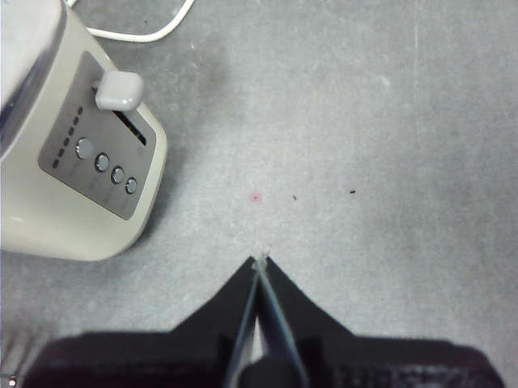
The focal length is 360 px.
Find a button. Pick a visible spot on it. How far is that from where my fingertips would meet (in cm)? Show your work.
Where the fingertips would meet: pixel (265, 263), depth ≈ 13.4 cm
Button: pixel (84, 149), depth ≈ 23.5 cm
Forward = object depth - fingertip depth = 23.5 - 13.4 = 10.1 cm
Right of the fingertips ≈ -11.6 cm
Down from the fingertips ≈ -5.4 cm
Straight-line distance = √(forward² + right² + down²) = √(10.1² + (-11.6)² + (-5.4)²) = 16.3 cm
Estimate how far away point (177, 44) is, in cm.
42.4
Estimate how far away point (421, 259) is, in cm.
30.2
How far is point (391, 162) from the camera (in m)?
0.335
